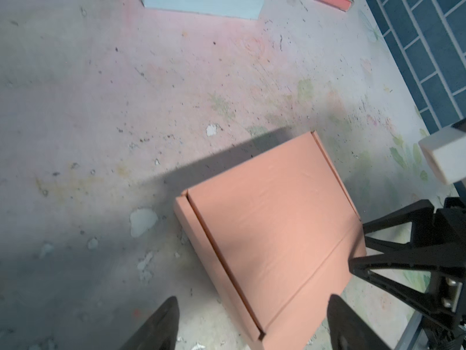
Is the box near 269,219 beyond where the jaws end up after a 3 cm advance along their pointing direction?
Yes.
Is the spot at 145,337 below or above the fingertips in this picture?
Below.
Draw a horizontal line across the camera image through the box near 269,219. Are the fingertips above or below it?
Below.
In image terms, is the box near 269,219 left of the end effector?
No.
